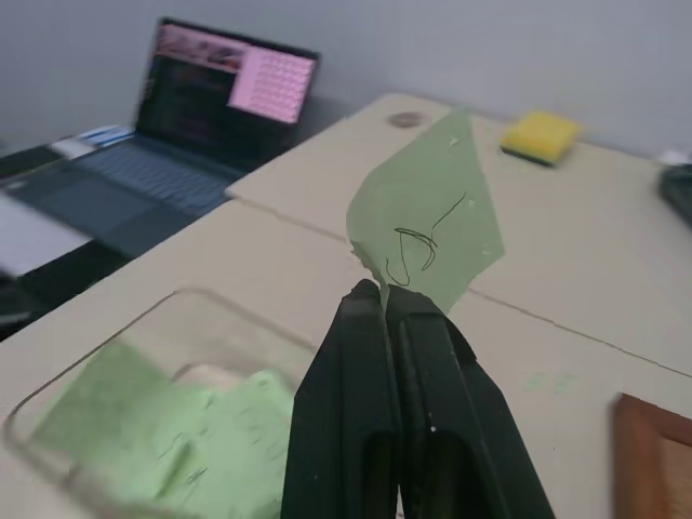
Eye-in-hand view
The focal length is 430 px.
Give the 3D distance separating the dark scribble at <434, 233> and the spot at <413, 491>. Use inches. Reply in plain English.

Taking depth into account, the dark scribble at <434, 233> and the spot at <413, 491> are 3.2 inches apart.

Of the two, the dark scribble at <434, 233> and the spot at <369, 284>, which is closest to the camera? Reply in plain English.

Measured from the camera, the closer of the dark scribble at <434, 233> and the spot at <369, 284> is the spot at <369, 284>.

From the camera, how far is the spot at <316, 241>, in inches? Reply in plain English.

The distance from the camera to the spot at <316, 241> comes out to 14.7 inches.

How much distance separates the camera from the spot at <62, 438>, in inches? Reply in plain English.

The camera sees the spot at <62, 438> at a depth of 8.0 inches.

Quick check: how far is the spot at <62, 438> from the spot at <316, 241>, in inches? Reply in plain English.

Measured point to point, the spot at <62, 438> and the spot at <316, 241> are 9.0 inches apart.

What's the distance to the spot at <161, 89> from the camera position, in inches? Reply in plain English.

The depth of the spot at <161, 89> is 30.5 inches.

closer one? the spot at <547, 374> / the spot at <413, 491>
Reply in plain English.

When the spot at <547, 374> and the spot at <413, 491> are compared by distance to the camera, the closer is the spot at <413, 491>.

